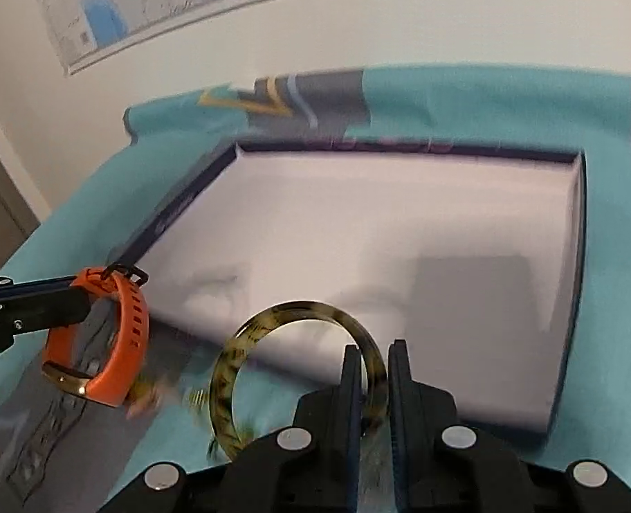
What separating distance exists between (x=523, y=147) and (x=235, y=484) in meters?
0.26

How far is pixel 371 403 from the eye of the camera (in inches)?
4.65

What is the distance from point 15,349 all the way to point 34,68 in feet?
2.42

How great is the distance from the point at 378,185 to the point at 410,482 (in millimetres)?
260

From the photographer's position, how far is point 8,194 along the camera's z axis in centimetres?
118.4

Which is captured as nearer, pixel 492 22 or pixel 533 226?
pixel 533 226

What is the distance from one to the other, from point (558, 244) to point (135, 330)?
224mm

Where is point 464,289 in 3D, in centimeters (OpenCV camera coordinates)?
(8.0, 1.8, 21.8)

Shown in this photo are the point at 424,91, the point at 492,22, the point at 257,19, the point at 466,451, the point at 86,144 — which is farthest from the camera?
the point at 86,144

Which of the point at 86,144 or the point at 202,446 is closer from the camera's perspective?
the point at 202,446

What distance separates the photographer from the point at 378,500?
0.15 m

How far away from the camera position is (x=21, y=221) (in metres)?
1.24

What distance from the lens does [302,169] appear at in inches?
13.91

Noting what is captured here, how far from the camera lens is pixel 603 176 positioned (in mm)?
238

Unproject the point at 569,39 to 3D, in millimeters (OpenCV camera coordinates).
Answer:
(203, -181, 269)

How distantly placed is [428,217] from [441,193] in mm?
27

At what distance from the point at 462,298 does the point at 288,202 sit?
0.17 meters

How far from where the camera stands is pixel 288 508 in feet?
0.22

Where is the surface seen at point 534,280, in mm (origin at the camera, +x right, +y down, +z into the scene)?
(117, 13, 206)

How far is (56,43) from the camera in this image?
62.7 centimetres

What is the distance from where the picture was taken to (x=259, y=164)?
0.38 metres

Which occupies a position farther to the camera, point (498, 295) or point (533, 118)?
point (533, 118)

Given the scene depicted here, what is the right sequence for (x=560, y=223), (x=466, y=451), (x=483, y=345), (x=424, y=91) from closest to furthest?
(x=466, y=451) < (x=483, y=345) < (x=560, y=223) < (x=424, y=91)
